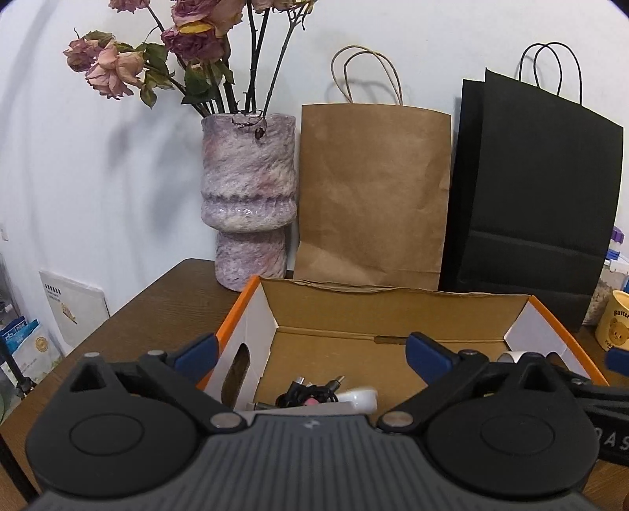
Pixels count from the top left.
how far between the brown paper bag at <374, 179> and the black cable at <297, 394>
About 10.9 inches apart.
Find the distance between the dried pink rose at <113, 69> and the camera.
Looks like 8.3 inches.
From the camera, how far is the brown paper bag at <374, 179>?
14.3 inches.
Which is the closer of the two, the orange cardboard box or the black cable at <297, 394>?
the black cable
